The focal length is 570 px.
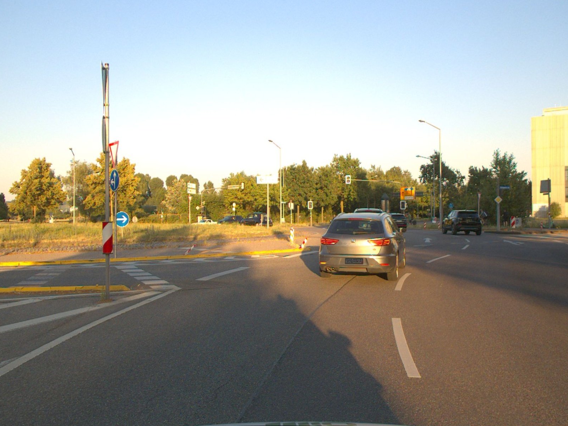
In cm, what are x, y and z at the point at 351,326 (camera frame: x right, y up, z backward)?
(90, -143, -757)

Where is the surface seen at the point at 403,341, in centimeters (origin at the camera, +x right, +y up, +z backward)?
(141, -144, -678)

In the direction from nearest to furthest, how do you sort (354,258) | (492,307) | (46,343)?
1. (46,343)
2. (492,307)
3. (354,258)

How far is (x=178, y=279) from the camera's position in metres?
12.0

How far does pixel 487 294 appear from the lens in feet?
35.3

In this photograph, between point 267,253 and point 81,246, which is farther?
point 81,246

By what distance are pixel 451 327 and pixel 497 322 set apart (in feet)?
3.00

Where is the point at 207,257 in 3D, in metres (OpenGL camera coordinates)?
(-2.25, -1.26, -16.92)

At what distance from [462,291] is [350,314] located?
3.53 m

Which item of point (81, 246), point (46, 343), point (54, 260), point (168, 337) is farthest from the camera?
point (81, 246)

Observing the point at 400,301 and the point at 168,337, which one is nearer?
the point at 168,337

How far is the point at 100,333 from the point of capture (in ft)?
22.6

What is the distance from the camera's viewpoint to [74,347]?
6.18 m

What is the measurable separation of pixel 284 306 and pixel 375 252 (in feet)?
10.6

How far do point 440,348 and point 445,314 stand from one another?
210cm

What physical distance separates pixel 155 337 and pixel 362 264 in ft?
18.6

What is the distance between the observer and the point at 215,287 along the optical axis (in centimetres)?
1097

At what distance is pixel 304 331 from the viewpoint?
23.8 feet

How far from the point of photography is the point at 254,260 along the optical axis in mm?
16466

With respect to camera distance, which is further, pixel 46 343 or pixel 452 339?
pixel 452 339

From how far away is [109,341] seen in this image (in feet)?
21.4

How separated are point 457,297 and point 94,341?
6.45 meters

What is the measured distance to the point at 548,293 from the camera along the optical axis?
1094 centimetres
